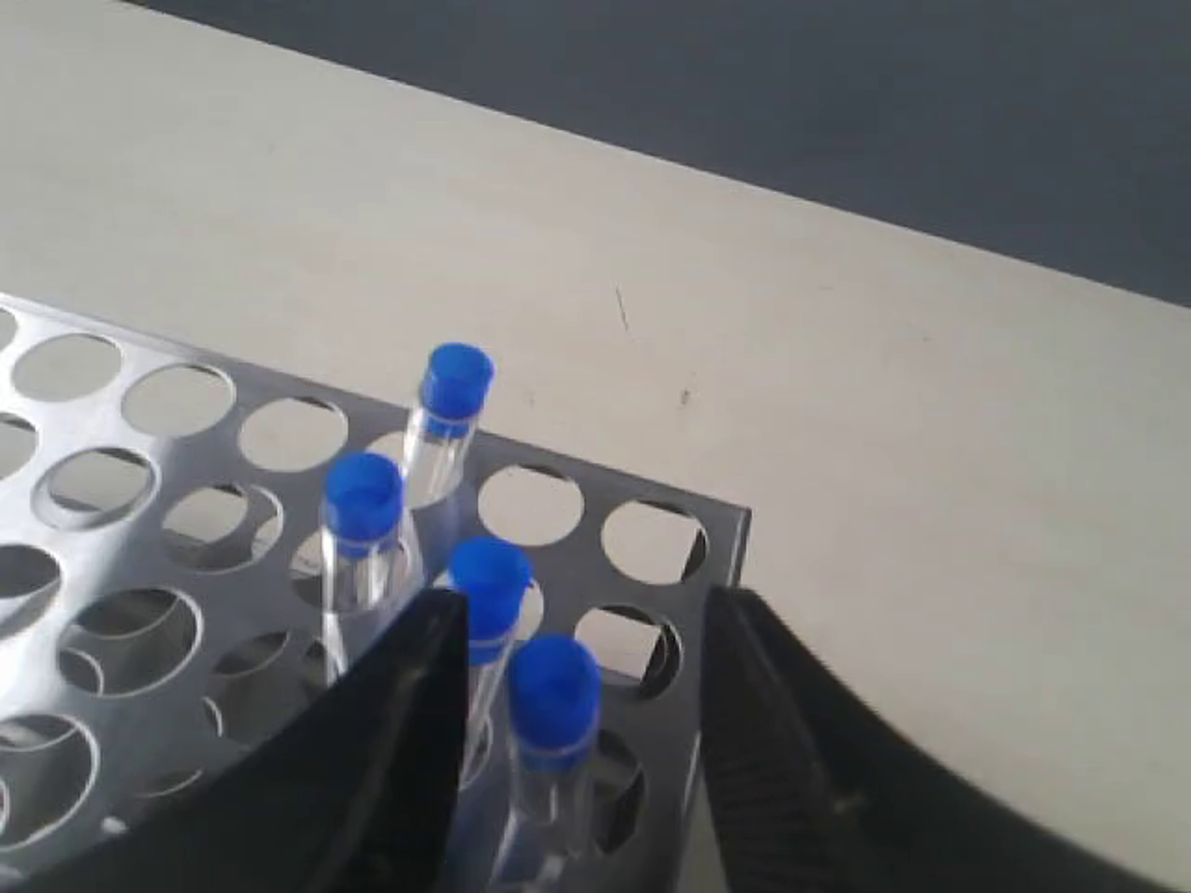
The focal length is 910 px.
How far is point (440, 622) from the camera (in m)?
0.103
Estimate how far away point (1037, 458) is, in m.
0.347
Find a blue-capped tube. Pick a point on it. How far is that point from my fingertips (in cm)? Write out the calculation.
Where the fingertips would meet: at (589, 652), depth ~ 12.0 cm
Blue-capped tube: at (440, 428), depth ~ 16.4 cm
Ahead = object depth - fingertip depth = 16.4 - 12.0 = 4.4 cm
Right of the fingertips ~ -2.7 cm
Down from the fingertips ~ -2.8 cm
Distance = sqrt(ahead**2 + right**2 + down**2) = sqrt(4.4**2 + (-2.7)**2 + (-2.8)**2) = 5.9 cm
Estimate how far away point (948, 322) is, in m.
0.408
